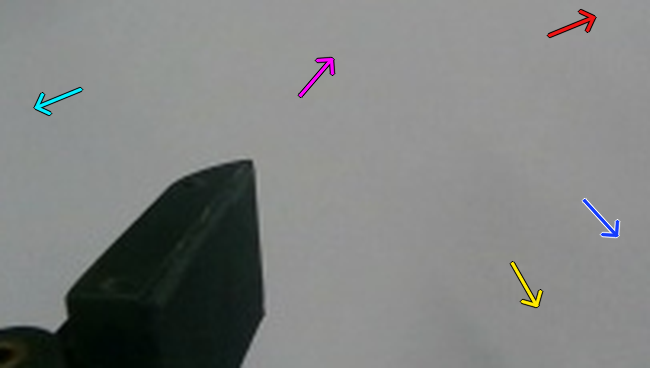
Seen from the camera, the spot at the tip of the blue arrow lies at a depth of 20 centimetres.
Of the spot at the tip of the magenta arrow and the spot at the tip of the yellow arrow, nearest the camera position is the spot at the tip of the yellow arrow.
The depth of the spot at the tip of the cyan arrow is 28 centimetres.
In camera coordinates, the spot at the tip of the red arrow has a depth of 24 centimetres.
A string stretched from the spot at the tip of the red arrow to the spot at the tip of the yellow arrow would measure 11 centimetres.
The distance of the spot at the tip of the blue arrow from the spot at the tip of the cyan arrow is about 22 centimetres.
